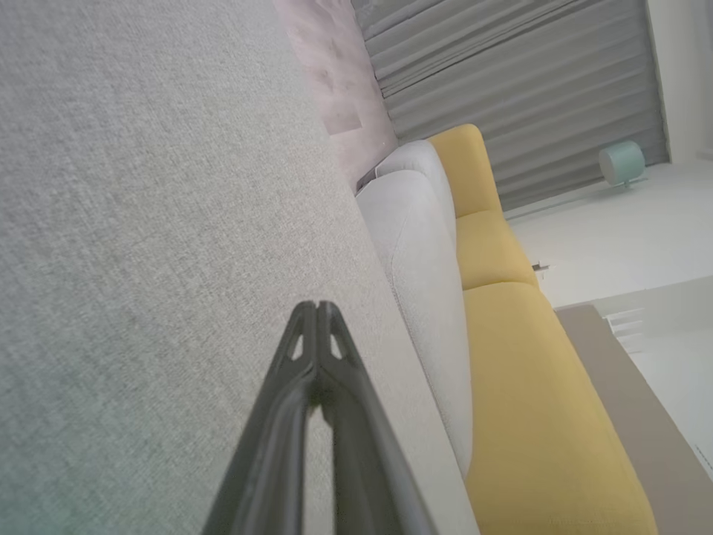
Which of the two, pixel (114, 347) or pixel (682, 357), is further from the camera?
A. pixel (682, 357)
B. pixel (114, 347)

A

From where this photo was taken, how far away is pixel (675, 124)?
A. 0.8m
B. 1.5m
C. 0.5m
D. 2.7m

D

Please report the distance between the lens and pixel (711, 391).
A. 0.4m
B. 1.4m
C. 0.7m
D. 2.7m

B

